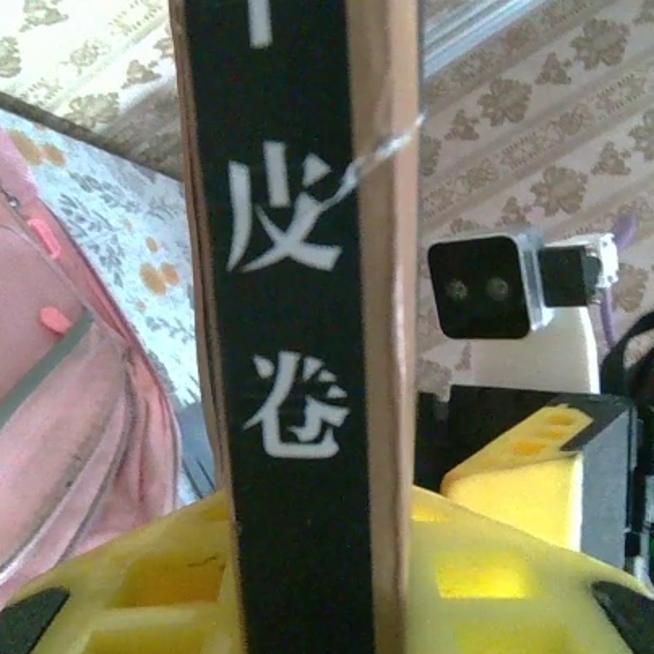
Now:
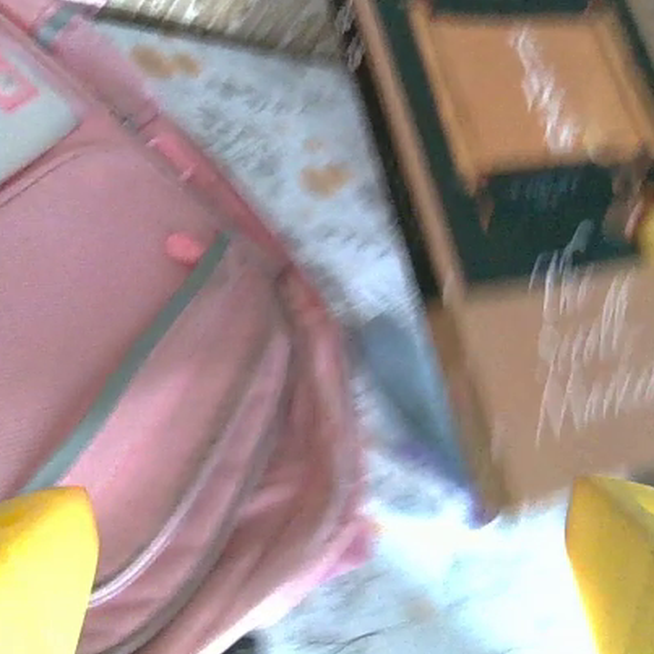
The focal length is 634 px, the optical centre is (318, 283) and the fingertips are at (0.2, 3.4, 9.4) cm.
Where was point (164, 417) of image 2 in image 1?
[24, 463]
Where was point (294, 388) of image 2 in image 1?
[131, 451]
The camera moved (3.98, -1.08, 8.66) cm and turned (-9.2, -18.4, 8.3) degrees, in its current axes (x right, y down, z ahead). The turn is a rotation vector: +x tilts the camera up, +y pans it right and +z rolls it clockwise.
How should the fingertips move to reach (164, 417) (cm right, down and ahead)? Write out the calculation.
Same point in image 1: (24, 463)
Lens distortion: small
Without the rotation = (24, 463) rotated by (9.2, 18.4, -8.3) degrees = (269, 368)
Disparity in x = 269 - 164 = 105 px
Pixels from centre = 269 - 318 = -49 px
Depth = (focal length * move right - pixels from centre * move ahead) / disparity = (634 * 3.98 - (-49) * 8.66) / 105 = (2523.32 - (-424.34)) / 105 = 2947.66 / 105 = 28.1 cm
Right of the camera = (x - centre x) * depth / focal length = (164 - 318) * 28.1 / 634 = -6.8 cm
Down from the camera = (y - centre y) * depth / focal length = (417 - 283) * 28.1 / 634 = 5.9 cm
From the fingertips = (right, down, depth) - fingertips = (-6.8, 5.9, 28.1) - (0.2, 3.4, 9.4) = (-7.0, 2.5, 18.7) cm
Between the fingers? no
